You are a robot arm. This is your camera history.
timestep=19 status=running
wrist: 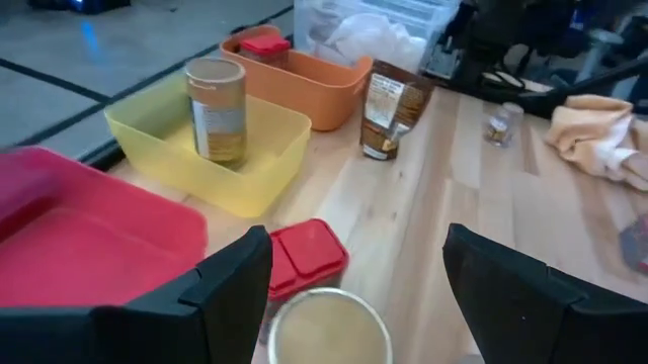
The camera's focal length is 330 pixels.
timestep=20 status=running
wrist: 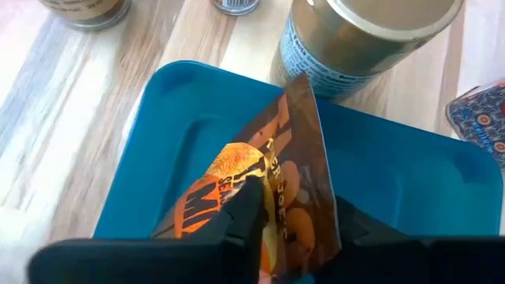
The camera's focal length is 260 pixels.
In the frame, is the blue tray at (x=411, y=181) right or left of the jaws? right
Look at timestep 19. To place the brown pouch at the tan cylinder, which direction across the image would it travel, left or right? left
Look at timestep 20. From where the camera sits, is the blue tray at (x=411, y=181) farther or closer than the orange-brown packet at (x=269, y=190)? farther
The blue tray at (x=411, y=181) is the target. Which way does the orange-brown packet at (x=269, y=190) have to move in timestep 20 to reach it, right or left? right
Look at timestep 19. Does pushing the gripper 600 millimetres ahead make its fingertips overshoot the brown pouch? yes
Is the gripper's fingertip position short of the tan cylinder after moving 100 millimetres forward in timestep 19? yes
